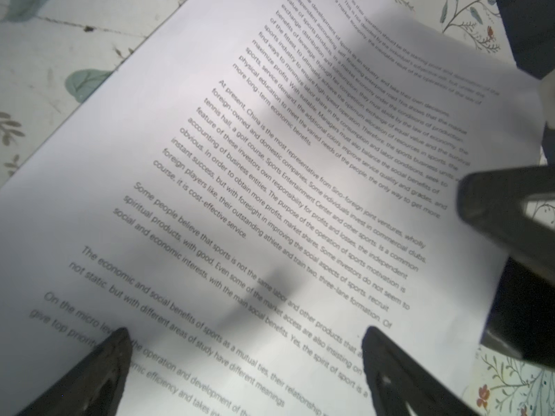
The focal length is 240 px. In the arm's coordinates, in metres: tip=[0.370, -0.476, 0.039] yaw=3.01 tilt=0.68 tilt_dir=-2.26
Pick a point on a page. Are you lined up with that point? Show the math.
Page: pixel (230, 212)
Spot straight below the gripper: (225, 323)
Offset right in the picture ≈ 0.002 m
Offset up in the picture ≈ 0.050 m
Picture right, in the arm's axes = (cos(yaw), sin(yaw)) = (cos(3.01), sin(3.01)) = (-0.991, 0.131)
Picture up, in the arm's axes = (-sin(yaw), cos(yaw)) = (-0.131, -0.991)
Move = offset right × picture right + offset up × picture up = 0.002 × (-0.991, 0.131) + 0.050 × (-0.131, -0.991) = (-0.009, -0.049) m
Goal = tip + move = (0.370, -0.476) + (-0.009, -0.049) = (0.361, -0.525) m
Distance to move = √((-0.009)² + (-0.049)²) = 0.050 m
Lined up (within 0.02 m)? 0.050 ≥ 0.02, so no
